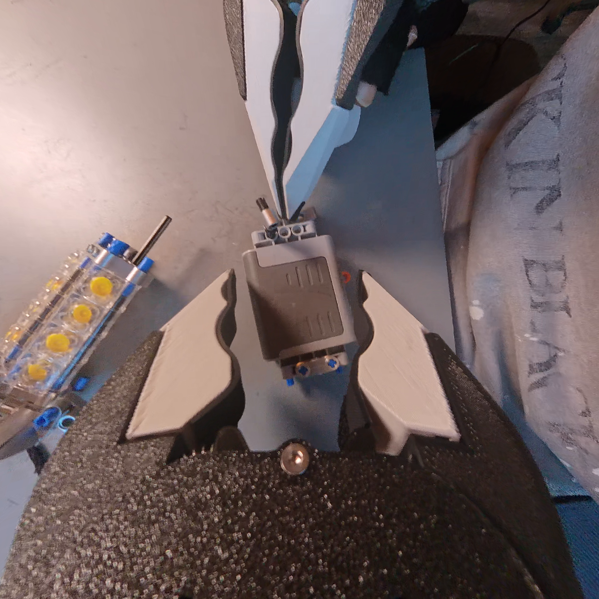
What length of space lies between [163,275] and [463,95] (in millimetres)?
396

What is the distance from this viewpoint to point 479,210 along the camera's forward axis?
6.78 inches

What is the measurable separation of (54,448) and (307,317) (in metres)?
0.17

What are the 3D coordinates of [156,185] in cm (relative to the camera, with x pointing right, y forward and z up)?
(-10.1, 17.7, 8.0)

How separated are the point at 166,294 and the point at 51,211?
0.10 meters

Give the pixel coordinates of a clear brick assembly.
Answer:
(61, 327)

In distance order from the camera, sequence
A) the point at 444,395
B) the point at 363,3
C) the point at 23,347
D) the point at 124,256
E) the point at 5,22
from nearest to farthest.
the point at 444,395
the point at 363,3
the point at 23,347
the point at 124,256
the point at 5,22

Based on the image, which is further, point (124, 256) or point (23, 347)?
point (124, 256)

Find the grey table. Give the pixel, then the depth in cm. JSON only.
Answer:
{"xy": [113, 113], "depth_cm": 18.1}

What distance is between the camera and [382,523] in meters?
0.04

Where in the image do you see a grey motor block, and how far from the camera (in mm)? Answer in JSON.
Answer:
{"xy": [296, 301], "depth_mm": 142}

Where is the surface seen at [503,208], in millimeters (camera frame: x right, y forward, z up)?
(129, 159, 58)

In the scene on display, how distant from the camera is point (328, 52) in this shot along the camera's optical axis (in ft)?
0.35

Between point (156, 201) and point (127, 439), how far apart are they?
166mm

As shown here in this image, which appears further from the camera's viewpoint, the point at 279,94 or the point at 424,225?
the point at 424,225

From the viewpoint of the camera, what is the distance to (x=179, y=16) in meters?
0.20

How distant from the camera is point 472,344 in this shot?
17.9 cm

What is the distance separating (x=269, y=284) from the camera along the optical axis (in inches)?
5.61

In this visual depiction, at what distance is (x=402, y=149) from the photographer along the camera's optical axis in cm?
19.5

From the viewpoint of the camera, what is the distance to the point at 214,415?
0.215ft
